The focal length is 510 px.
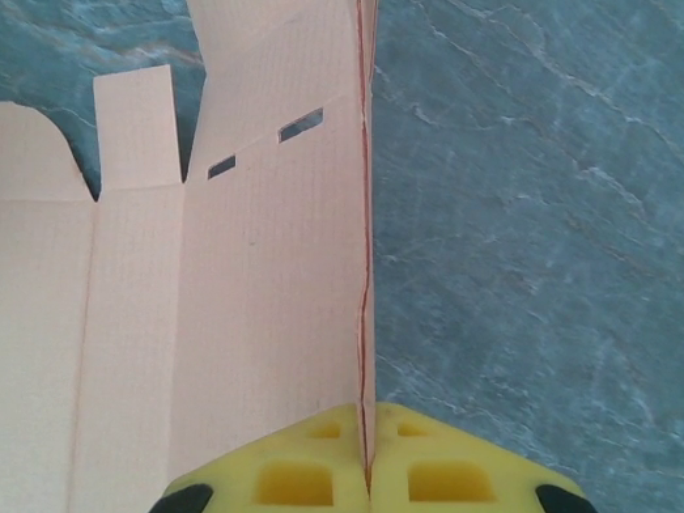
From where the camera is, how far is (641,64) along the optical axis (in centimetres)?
25.9

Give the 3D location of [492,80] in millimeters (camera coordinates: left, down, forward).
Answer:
(-74, -87, 245)

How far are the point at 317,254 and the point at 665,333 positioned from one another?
0.21 m

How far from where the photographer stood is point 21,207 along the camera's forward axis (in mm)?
204

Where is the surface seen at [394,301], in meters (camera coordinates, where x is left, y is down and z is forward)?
(-0.024, 0.020, 0.228)

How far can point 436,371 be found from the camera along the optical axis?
0.749 ft

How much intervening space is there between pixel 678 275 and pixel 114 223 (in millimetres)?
266

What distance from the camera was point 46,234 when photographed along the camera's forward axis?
0.665 ft

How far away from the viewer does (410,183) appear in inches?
9.21

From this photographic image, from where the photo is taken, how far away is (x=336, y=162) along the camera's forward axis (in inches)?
4.99

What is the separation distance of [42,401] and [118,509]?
0.158ft

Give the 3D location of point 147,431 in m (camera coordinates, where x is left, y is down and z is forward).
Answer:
(0.070, 0.063, 0.190)

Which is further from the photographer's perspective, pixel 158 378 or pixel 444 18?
pixel 444 18

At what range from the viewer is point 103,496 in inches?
7.43

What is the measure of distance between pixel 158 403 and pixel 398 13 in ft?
0.66

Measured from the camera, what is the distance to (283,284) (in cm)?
13.9

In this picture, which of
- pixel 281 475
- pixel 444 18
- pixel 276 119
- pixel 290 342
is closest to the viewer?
pixel 281 475

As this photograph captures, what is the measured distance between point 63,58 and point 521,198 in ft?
0.69

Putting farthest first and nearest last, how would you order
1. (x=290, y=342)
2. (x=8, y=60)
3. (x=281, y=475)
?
(x=8, y=60) > (x=290, y=342) > (x=281, y=475)

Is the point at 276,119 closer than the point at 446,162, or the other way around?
the point at 276,119

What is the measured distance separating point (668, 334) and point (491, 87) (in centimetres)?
15.3

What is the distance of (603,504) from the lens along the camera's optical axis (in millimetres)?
235

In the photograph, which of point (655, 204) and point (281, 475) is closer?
point (281, 475)
